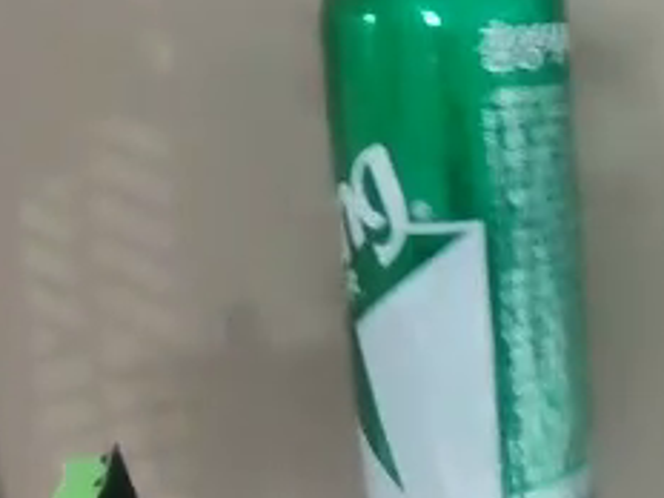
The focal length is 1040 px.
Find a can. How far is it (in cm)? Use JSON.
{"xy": [447, 50], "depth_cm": 19.4}
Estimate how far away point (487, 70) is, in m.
0.19
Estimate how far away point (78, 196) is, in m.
0.26
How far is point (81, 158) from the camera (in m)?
0.26
